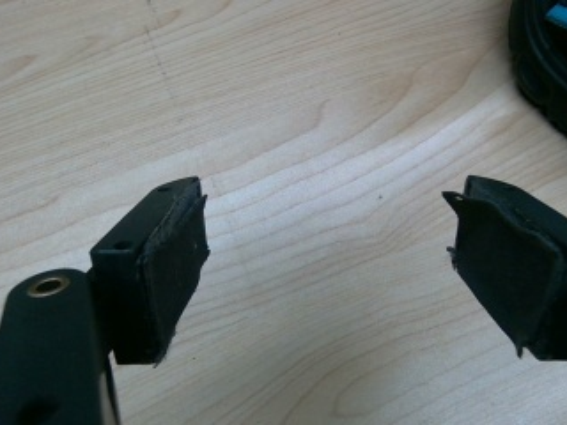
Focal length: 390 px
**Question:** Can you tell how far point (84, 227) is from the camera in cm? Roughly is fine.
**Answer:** About 18 centimeters from the camera.

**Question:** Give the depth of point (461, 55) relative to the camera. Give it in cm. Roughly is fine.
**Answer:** Estimated at 20 centimeters.

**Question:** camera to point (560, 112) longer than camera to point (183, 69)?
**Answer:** No.

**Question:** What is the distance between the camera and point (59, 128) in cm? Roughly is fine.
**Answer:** The depth is 20 centimeters.

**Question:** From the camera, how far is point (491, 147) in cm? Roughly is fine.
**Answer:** It's roughly 18 centimeters from the lens.

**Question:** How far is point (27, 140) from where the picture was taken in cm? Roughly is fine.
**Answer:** Roughly 20 centimeters from the viewpoint.

